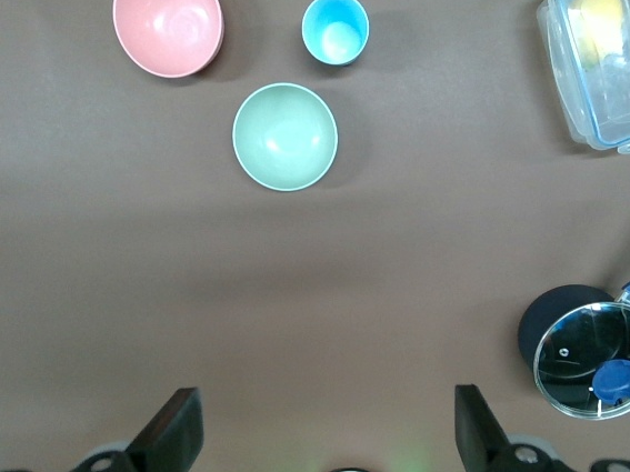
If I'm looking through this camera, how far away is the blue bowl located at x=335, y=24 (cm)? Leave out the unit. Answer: 55.5
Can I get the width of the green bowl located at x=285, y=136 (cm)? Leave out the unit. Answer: 13.5
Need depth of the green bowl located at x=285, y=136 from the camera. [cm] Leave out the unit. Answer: 58.5
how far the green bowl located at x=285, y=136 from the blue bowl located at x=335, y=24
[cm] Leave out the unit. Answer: 15.7
